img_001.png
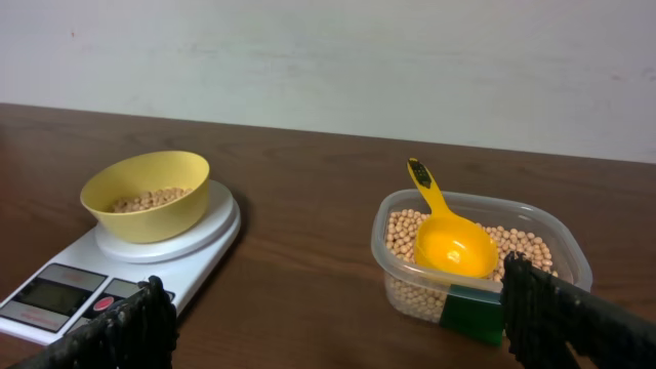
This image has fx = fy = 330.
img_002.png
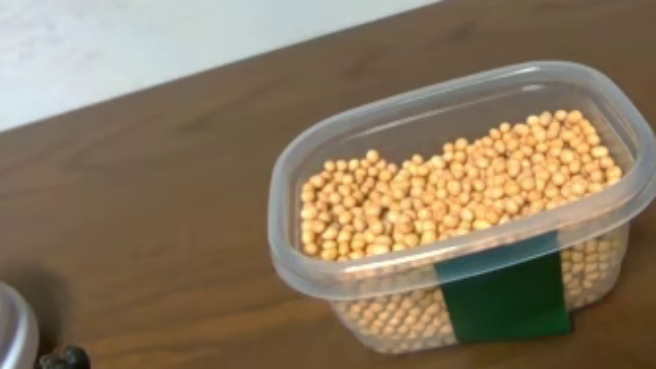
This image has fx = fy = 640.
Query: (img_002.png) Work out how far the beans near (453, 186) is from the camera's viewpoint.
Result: Maybe 27.9 centimetres.
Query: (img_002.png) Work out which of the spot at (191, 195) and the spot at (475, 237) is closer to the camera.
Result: The closer one is the spot at (475, 237).
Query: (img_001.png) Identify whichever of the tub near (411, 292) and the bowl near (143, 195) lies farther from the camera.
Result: I think the bowl.
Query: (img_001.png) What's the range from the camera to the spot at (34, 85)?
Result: I'd estimate 76.8 centimetres.
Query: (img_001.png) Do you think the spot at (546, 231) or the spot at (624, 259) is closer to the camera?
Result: Looks like the spot at (546, 231).
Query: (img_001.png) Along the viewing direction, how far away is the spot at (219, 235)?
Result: It's roughly 34.3 centimetres from the lens.
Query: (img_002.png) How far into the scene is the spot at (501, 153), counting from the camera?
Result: I'd say 29.1 centimetres.
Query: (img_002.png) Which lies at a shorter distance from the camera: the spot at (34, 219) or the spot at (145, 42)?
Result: It looks like the spot at (34, 219) is nearer.
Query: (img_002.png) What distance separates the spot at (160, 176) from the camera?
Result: I'd estimate 48.4 centimetres.
